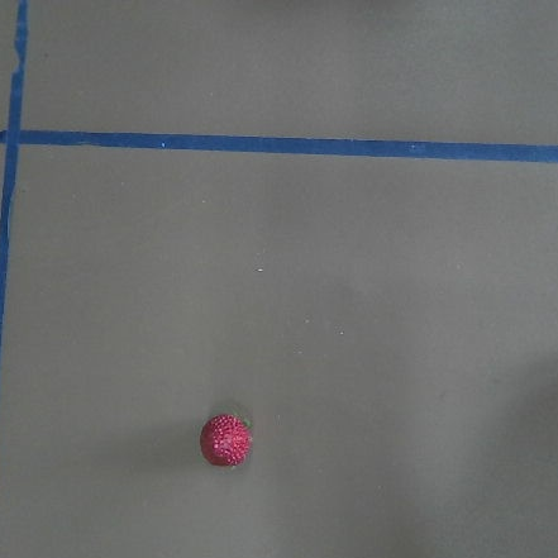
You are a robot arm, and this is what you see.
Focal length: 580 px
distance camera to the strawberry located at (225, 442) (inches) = 13.9
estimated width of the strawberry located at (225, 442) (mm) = 31
